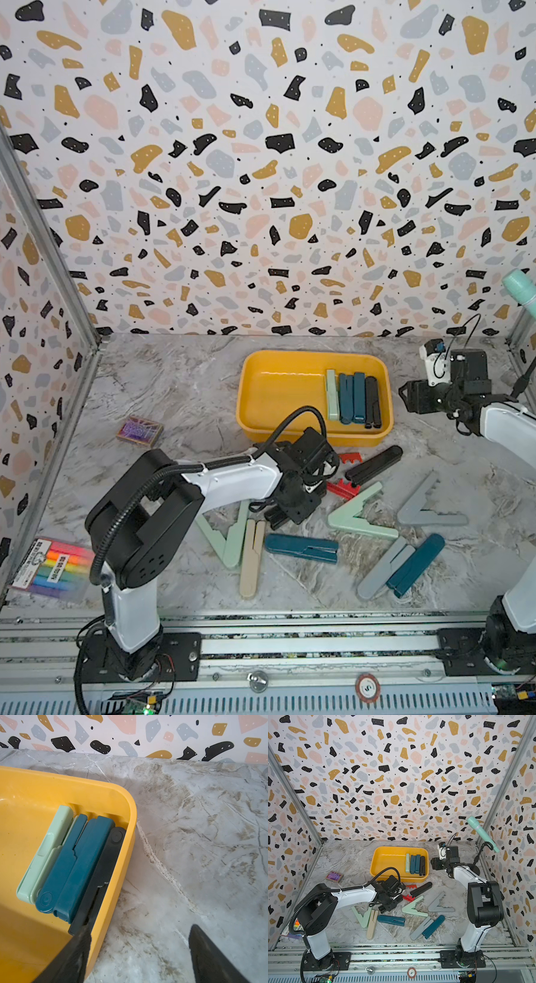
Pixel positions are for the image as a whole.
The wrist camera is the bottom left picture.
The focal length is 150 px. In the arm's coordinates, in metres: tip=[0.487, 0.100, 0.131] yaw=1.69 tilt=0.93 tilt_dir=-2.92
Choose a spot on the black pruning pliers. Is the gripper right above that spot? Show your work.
Black pruning pliers: pixel (105, 865)
Spot straight below the gripper: (152, 930)
Error right in the picture ≈ -0.060 m
Error up in the picture ≈ 0.074 m
Picture right, in the arm's axes = (cos(yaw), sin(yaw)) = (cos(1.69), sin(1.69)) = (-0.119, 0.993)
Picture up, in the arm's axes = (-sin(yaw), cos(yaw)) = (-0.993, -0.119)
Move = error right × picture right + error up × picture up = -0.060 × (-0.119, 0.993) + 0.074 × (-0.993, -0.119) = (-0.066, -0.068) m
New position = tip + move = (0.487, 0.100) + (-0.066, -0.068) = (0.421, 0.032) m
Distance to move = √((-0.066)² + (-0.068)²) = 0.095 m
Lined up (within 0.02 m)? 0.095 ≥ 0.02, so no
